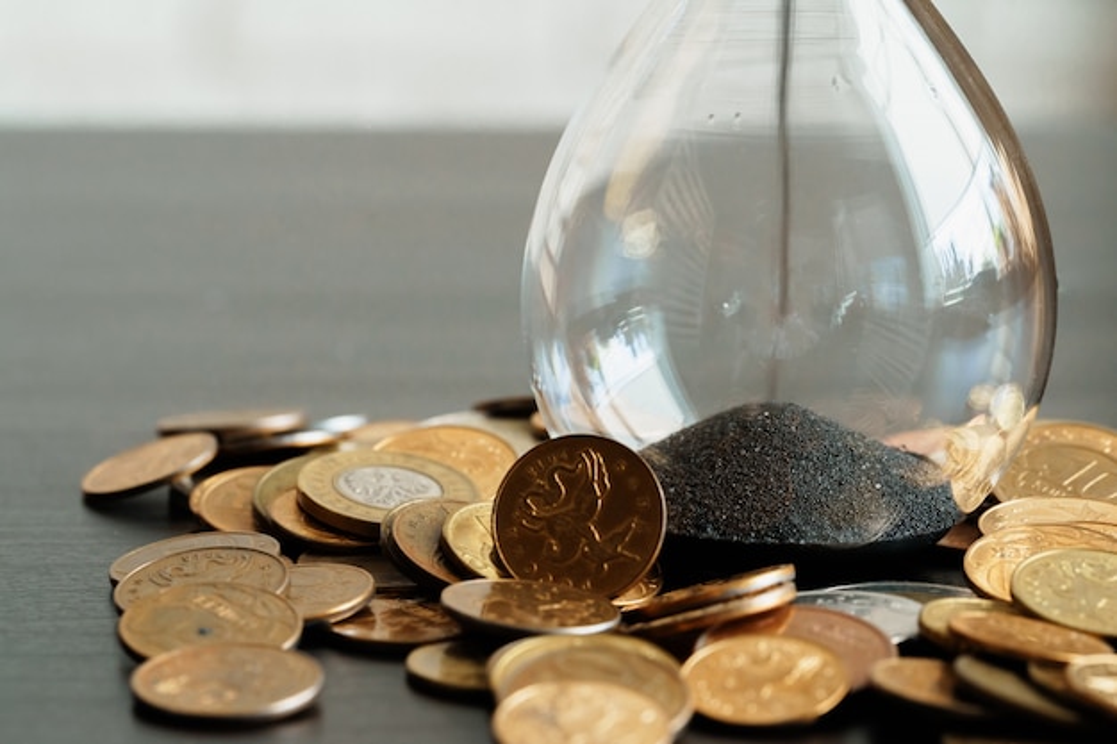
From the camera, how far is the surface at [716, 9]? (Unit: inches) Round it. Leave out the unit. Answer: 14
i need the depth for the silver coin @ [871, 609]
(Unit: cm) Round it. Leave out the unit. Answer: 33
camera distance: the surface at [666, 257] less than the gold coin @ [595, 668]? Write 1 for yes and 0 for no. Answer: 0
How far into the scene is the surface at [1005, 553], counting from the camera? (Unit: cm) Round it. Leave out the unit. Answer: 35
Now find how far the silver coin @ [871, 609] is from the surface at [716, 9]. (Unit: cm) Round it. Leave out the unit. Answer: 9
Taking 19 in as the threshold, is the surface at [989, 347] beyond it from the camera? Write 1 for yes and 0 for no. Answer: 0
